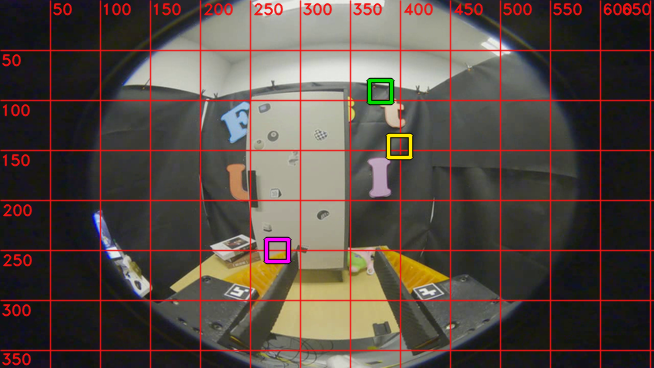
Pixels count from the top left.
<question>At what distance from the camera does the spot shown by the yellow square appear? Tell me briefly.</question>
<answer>106.5 centimeters or so.</answer>
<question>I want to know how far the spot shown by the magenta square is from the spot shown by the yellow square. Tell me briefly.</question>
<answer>Around 104.1 centimeters, point to point.</answer>
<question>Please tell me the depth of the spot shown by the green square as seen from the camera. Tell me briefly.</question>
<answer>102.6 centimeters from the camera.</answer>
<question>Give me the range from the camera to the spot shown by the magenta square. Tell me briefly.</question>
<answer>62.9 centimeters.</answer>
